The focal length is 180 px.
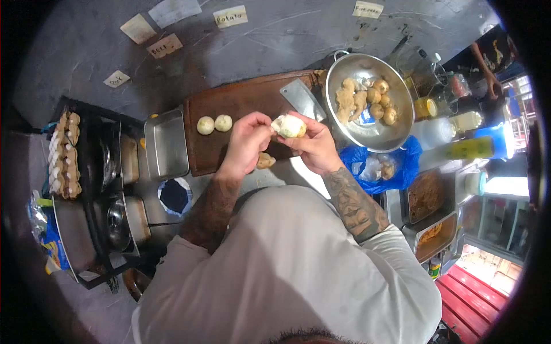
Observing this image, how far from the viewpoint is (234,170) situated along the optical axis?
0.32 m

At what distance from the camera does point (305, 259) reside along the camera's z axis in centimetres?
23.5

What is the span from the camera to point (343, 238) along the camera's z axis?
11.47 inches

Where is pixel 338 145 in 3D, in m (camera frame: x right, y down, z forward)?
(0.226, -0.068, 0.588)

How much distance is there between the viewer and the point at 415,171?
0.47m

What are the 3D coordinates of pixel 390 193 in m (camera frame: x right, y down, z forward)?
(0.474, 0.115, 0.601)

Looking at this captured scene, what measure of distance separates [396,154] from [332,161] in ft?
1.32

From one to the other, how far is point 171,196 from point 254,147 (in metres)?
0.50

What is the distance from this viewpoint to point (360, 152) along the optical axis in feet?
1.52

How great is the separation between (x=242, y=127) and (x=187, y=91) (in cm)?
42.5

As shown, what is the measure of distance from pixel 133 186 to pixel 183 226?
22.01 inches

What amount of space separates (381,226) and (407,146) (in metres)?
0.31

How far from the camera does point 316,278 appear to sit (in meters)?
0.20

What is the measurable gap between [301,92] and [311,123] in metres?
0.29

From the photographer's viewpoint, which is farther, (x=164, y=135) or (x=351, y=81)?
(x=164, y=135)

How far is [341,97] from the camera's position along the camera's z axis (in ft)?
1.75

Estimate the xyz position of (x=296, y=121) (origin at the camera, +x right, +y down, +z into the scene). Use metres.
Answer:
(0.040, -0.079, 0.315)

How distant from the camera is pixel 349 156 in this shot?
1.603 feet

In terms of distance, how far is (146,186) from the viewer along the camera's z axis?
0.61 meters

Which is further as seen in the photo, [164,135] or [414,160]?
[164,135]
